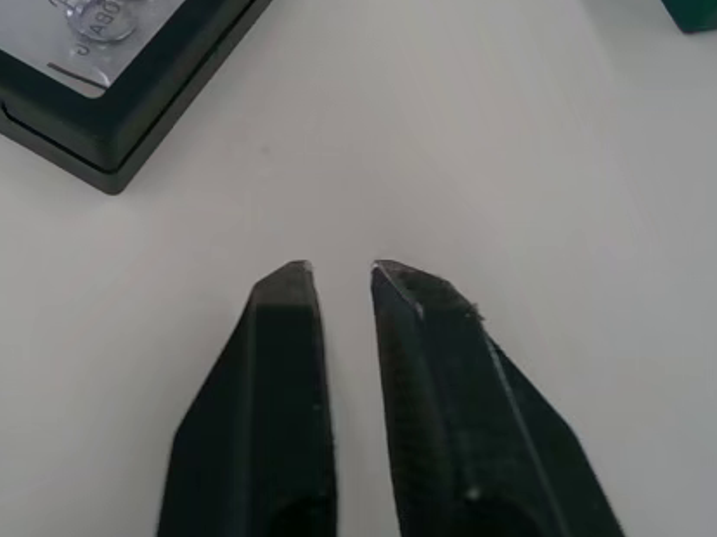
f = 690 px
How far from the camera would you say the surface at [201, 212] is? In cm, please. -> Roughly 14.0 cm
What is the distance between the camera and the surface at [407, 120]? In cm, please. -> Roughly 15.9 cm
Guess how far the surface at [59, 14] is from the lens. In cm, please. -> Roughly 14.0 cm
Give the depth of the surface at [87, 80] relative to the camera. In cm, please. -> Roughly 13.6 cm
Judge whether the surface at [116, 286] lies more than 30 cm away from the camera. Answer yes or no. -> No
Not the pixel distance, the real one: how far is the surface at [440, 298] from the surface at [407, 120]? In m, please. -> Roughly 0.089 m
